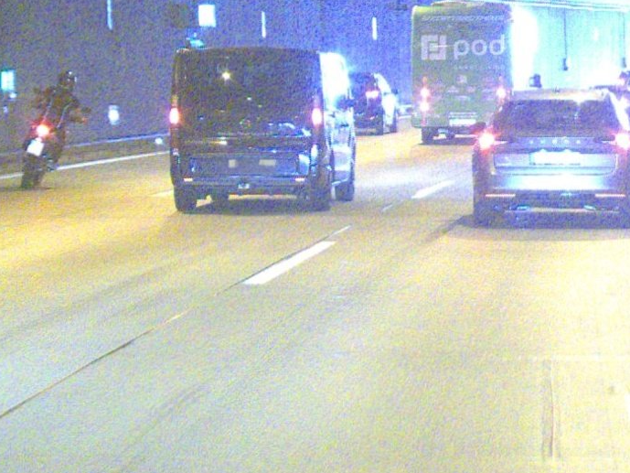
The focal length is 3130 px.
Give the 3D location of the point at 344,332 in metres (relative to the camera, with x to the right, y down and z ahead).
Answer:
(0.18, 0.58, 19.31)

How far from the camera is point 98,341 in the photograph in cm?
1850

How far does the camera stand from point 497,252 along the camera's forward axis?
28.1 m

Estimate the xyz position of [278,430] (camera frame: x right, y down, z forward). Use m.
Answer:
(-0.16, 0.85, 13.91)

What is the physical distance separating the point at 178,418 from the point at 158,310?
6568mm

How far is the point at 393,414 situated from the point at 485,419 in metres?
0.44

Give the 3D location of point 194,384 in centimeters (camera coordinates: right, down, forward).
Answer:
(-61, 75, 1598)

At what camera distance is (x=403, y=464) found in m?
12.7

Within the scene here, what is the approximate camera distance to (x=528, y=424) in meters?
14.0

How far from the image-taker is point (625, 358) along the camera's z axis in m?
17.4

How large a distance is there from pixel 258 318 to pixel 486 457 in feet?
24.8

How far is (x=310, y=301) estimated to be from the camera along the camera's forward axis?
2208 centimetres

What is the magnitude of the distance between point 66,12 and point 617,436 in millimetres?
47771

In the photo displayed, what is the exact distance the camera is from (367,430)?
13.9 metres

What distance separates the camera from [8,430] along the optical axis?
543 inches

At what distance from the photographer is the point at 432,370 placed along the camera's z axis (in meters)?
16.8
